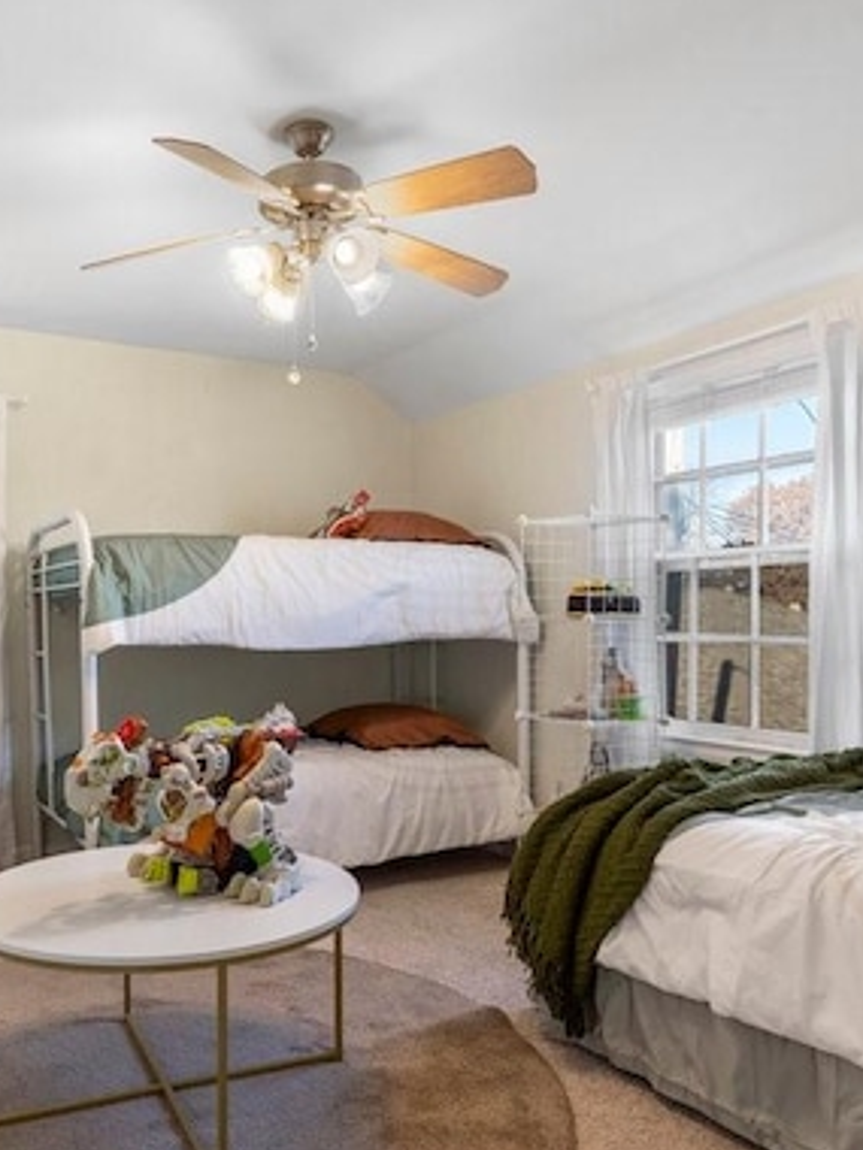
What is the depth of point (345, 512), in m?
4.246
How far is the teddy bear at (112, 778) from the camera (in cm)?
211.3
